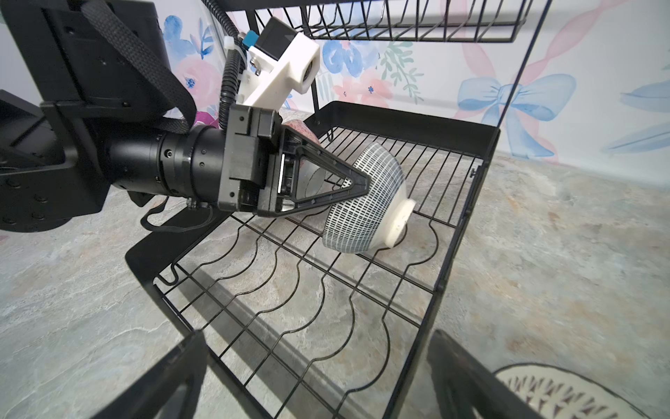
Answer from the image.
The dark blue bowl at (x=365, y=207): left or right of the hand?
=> Right.
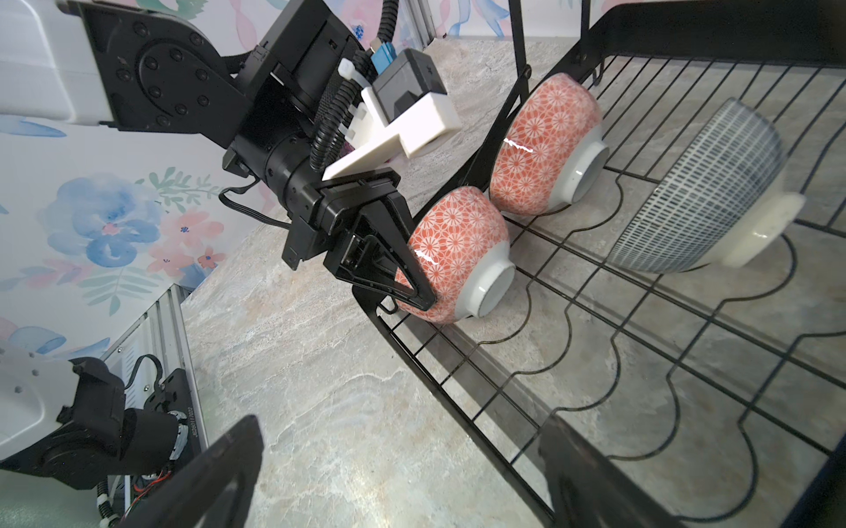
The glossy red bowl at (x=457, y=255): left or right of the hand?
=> Right.
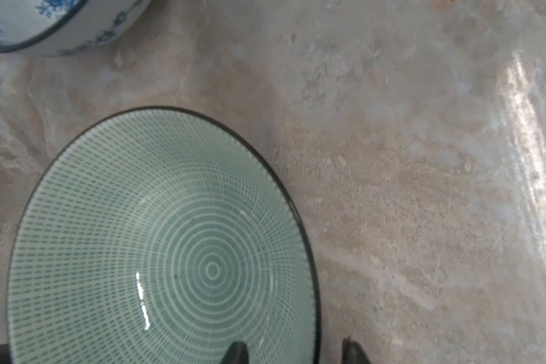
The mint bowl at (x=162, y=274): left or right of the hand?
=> Left.
